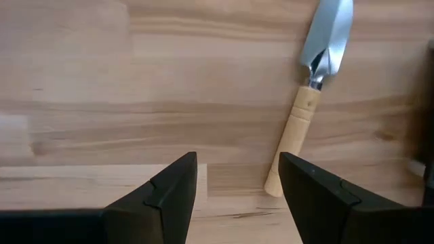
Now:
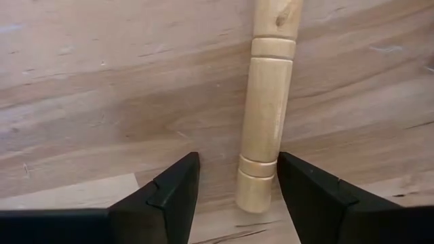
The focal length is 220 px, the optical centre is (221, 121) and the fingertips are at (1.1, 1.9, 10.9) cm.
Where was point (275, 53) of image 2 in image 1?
[303, 116]
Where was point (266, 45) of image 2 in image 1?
[300, 112]
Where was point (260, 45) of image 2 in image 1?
[297, 111]
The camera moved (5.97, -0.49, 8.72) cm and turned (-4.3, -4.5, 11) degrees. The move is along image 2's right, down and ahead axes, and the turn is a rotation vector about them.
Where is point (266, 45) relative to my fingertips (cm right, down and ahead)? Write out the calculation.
Same point in image 1: (300, 112)
Lens distortion: small
Corrected for the turn = (300, 112) rotated by (4.3, 4.5, -11) degrees = (316, 78)
Disparity in x = 316 − 266 = 50 px
Pixels from centre = 316 − 221 = 95 px
Depth = (focal length × move right − pixels from centre × move ahead) ÷ disparity = (220 × 5.97 − 95 × 8.72) ÷ 50 = (1313.4 − 828.4) ÷ 50 = 485 ÷ 50 = 9.7 cm
Right of the camera = (x − centre x) × depth ÷ focal length = (266 − 221) × 9.7 ÷ 220 = 2.0 cm
Down from the camera = (y − centre y) × depth ÷ focal length = (45 − 121) × 9.7 ÷ 220 = -3.4 cm
From the fingertips = (right, down, depth) − fingertips = (2.0, -3.4, 9.7) − (1.1, 1.9, 10.9) = (0.9, -5.3, -1.2) cm
Is that point where the fingertips would close? no
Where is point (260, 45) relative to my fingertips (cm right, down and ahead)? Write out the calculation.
Same point in image 1: (297, 111)
Lens distortion: small
Corrected for the turn = (297, 111) rotated by (4.3, 4.5, -11) degrees = (313, 77)
Disparity in x = 313 − 260 = 53 px
Pixels from centre = 313 − 221 = 92 px
Depth = (focal length × move right − pixels from centre × move ahead) ÷ disparity = (220 × 5.97 − 92 × 8.72) ÷ 53 = (1313.4 − 802.24) ÷ 53 = 511.16 ÷ 53 = 9.6 cm
Right of the camera = (x − centre x) × depth ÷ focal length = (260 − 221) × 9.6 ÷ 220 = 1.7 cm
Down from the camera = (y − centre y) × depth ÷ focal length = (45 − 121) × 9.6 ÷ 220 = -3.3 cm
From the fingertips = (right, down, depth) − fingertips = (1.7, -3.3, 9.6) − (1.1, 1.9, 10.9) = (0.6, -5.2, -1.3) cm
Is that point where the fingertips would close? no
